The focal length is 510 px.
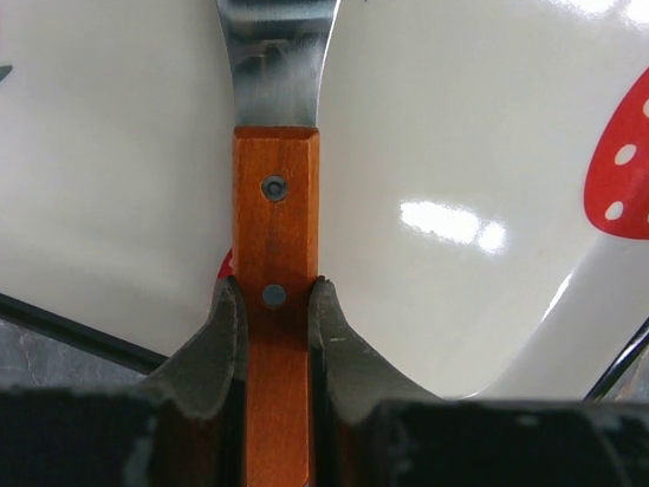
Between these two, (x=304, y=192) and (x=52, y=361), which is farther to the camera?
(x=52, y=361)

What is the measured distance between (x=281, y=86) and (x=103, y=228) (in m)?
0.073

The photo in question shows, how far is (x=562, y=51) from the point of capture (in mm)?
136

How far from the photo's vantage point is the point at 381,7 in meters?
0.133

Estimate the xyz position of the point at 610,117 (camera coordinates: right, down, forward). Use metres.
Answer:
(0.077, -0.034, 0.142)

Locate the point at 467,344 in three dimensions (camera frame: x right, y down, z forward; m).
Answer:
(0.046, 0.033, 0.171)

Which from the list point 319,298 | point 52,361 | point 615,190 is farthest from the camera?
point 52,361

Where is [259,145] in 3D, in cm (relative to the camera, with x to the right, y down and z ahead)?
(-1.7, -2.6, 13.4)

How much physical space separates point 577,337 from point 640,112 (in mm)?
68

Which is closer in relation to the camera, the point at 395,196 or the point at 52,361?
the point at 395,196

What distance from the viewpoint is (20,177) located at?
153mm

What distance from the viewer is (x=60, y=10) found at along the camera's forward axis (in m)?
0.134

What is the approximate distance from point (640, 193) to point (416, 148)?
0.064 m

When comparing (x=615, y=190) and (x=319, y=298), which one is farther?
(x=615, y=190)

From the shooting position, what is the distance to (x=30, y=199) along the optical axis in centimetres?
15.5

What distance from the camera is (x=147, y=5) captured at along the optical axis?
133 millimetres

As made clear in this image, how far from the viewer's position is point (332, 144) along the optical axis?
147 millimetres

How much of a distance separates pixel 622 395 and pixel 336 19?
0.156 meters

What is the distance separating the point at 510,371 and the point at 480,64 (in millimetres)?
99

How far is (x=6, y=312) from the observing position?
0.158m

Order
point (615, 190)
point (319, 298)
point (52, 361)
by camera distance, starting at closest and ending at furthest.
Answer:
point (319, 298) < point (615, 190) < point (52, 361)

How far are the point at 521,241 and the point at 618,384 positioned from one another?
6.7 cm

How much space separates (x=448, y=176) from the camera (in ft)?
0.492
